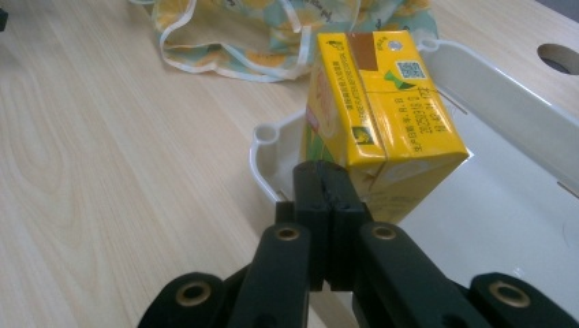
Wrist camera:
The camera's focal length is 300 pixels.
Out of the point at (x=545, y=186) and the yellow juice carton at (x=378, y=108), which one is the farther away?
The point at (x=545, y=186) is farther.
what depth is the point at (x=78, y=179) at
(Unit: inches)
7.9 inches.
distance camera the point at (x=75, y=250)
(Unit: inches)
Maybe 6.9 inches.
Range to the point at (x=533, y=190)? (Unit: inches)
It's about 8.5 inches away.
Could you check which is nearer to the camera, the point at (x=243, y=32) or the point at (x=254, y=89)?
Looks like the point at (x=254, y=89).
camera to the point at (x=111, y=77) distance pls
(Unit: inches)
It's roughly 10.0 inches from the lens.
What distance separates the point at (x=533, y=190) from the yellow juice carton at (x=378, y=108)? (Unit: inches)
roughly 7.3 inches
